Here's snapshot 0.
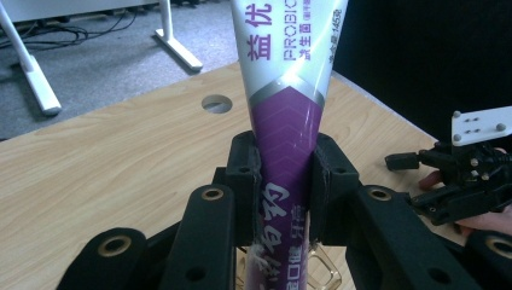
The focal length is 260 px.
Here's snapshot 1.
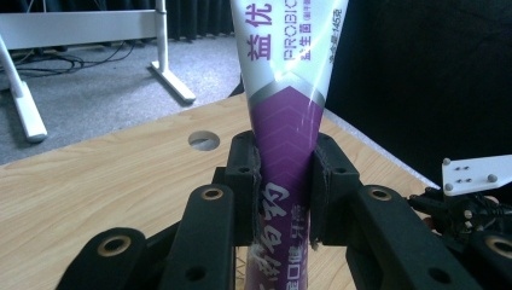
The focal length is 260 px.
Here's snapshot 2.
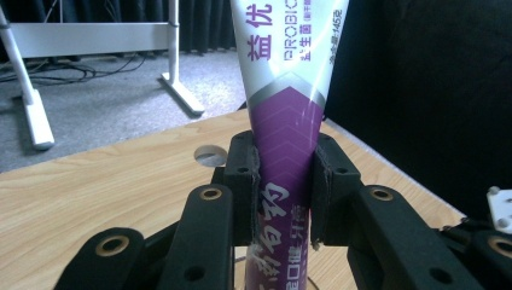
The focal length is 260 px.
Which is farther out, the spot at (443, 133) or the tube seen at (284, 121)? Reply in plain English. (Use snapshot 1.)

Farther: the spot at (443, 133)

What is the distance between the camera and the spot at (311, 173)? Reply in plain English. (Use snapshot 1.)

Its depth is about 90 mm.

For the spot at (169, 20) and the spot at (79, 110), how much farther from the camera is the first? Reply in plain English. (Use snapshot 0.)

Roughly 381 mm.

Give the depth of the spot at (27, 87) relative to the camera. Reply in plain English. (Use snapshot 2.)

Around 1211 mm.

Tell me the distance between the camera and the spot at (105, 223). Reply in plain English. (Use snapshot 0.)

272 mm.

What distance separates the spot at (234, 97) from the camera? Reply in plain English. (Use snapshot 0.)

Roughly 445 mm from the viewpoint.

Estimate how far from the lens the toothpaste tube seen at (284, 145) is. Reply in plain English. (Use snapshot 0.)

Maybe 85 mm.

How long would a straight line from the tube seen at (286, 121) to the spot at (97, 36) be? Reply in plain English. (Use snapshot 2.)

About 1595 mm apart.

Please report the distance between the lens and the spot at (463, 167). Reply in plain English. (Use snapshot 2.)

980 mm.

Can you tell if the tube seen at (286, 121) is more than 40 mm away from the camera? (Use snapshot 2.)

yes

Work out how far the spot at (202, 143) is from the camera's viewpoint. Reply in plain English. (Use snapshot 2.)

Depth: 402 mm.

